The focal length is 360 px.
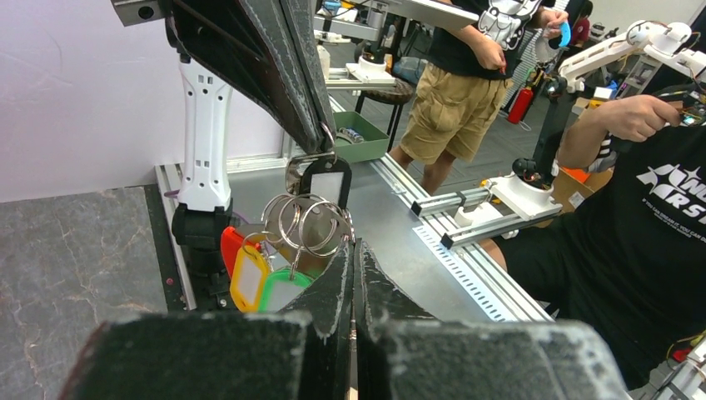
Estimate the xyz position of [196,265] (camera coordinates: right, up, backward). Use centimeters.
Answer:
(-25.3, -10.1, -55.9)

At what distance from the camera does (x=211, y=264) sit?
55.7 centimetres

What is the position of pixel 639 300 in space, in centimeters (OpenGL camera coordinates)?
(63.2, -22.4, -80.0)

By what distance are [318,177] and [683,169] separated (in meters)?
0.852

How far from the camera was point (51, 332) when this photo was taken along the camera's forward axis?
0.465m

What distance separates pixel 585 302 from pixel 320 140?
949 mm

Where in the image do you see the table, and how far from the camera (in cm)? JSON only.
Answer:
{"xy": [395, 258], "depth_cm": 71.6}

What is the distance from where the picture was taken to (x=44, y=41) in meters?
0.546

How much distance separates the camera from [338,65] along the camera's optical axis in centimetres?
144.4

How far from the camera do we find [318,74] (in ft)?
0.438

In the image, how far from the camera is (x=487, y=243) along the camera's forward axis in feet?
2.850

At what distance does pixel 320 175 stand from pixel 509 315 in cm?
63.5

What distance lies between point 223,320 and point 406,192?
88.5cm

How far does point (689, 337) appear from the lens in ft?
2.561

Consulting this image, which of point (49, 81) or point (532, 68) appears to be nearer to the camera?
point (49, 81)

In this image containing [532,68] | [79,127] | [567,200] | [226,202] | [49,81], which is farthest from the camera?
[532,68]

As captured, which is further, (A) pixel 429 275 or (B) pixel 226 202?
(A) pixel 429 275

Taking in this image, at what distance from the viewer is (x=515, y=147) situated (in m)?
3.408
